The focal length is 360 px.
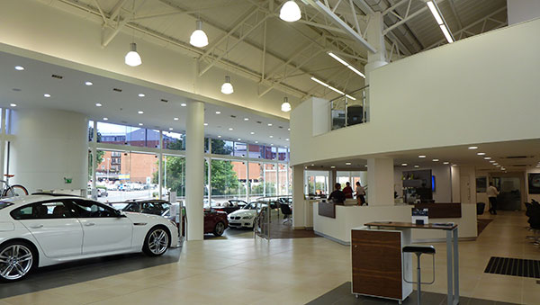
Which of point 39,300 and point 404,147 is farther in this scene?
point 404,147

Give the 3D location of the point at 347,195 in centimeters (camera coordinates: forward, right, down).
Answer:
(1309, 282, 156)

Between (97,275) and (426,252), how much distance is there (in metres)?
5.14

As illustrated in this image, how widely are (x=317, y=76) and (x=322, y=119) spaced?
7.80m

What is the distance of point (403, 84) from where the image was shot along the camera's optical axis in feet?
25.5

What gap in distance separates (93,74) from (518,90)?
9.64 m

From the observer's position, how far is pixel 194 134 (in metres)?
12.7

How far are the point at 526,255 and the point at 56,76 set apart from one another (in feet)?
39.9

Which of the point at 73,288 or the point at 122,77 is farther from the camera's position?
the point at 122,77

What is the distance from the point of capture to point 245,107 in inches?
599

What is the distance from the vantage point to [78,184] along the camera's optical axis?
13.9 meters

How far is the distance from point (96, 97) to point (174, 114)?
3565 mm

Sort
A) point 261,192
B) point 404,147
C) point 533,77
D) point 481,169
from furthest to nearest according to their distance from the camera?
1. point 261,192
2. point 481,169
3. point 404,147
4. point 533,77

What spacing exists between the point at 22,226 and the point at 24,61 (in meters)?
4.96

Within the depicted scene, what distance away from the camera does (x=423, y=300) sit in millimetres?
4707

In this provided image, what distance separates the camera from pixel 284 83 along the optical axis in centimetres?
1759

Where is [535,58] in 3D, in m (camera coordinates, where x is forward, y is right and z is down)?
(5.96, 4.38, -1.54)

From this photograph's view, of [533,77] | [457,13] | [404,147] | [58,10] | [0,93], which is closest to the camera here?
[533,77]

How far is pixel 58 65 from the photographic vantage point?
8.95m

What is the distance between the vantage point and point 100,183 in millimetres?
16391

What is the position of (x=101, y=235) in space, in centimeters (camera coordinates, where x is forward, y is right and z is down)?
(648, -302, 148)

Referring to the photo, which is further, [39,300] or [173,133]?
[173,133]

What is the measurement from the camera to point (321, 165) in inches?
589
